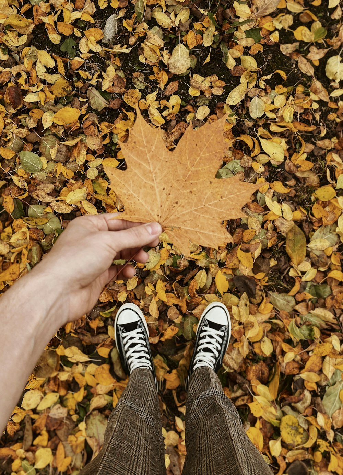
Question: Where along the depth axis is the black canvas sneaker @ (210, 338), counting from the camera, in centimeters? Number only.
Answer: 88.3

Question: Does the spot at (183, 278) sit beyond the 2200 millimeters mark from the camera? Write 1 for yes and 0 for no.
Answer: 0

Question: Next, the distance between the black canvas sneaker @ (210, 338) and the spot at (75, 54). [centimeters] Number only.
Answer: 75.0

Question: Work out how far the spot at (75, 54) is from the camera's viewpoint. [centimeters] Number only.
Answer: 86.4

